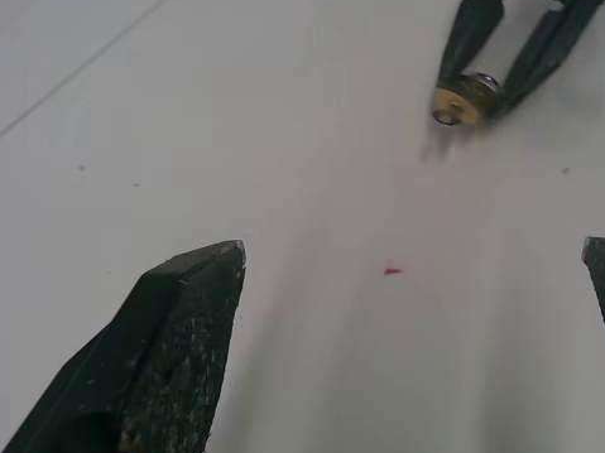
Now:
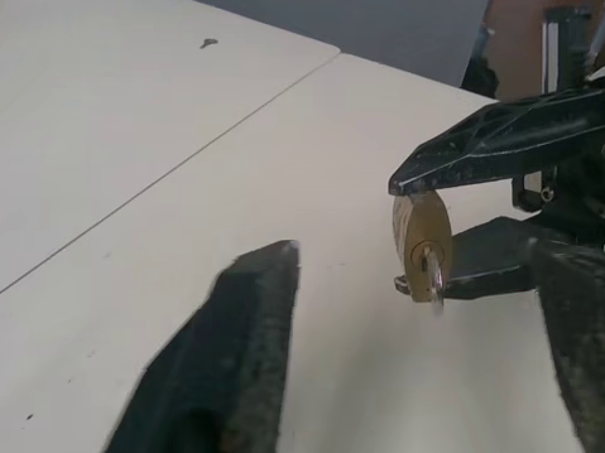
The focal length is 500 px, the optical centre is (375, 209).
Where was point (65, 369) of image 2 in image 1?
[106, 141]
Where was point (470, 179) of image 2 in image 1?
moved
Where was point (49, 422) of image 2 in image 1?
[99, 176]
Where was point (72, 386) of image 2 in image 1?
[113, 152]
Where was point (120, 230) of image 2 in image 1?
[139, 40]
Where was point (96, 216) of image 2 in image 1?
[117, 34]
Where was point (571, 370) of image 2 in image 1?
on the gripper
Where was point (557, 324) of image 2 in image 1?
on the gripper
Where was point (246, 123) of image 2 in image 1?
out of view
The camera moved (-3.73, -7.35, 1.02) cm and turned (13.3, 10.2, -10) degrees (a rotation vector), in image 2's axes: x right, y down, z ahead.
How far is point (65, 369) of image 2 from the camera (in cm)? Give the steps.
In image 1: (106, 141)
Lens distortion: too large to triangulate
Depth ≈ 20.7 cm
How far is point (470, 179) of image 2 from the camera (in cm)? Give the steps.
In image 1: it moved, so can't triangulate
Depth ≈ 12.0 cm
